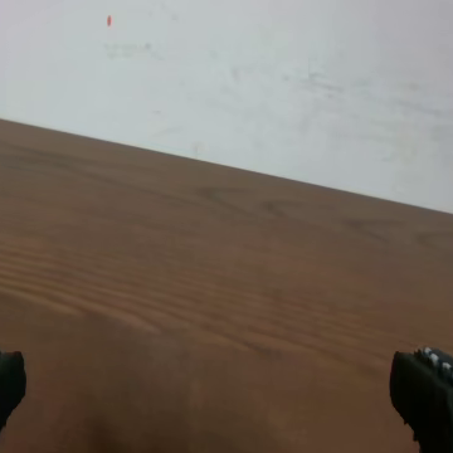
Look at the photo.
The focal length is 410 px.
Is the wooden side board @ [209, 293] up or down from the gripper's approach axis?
Down.
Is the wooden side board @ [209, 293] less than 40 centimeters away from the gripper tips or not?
Yes.
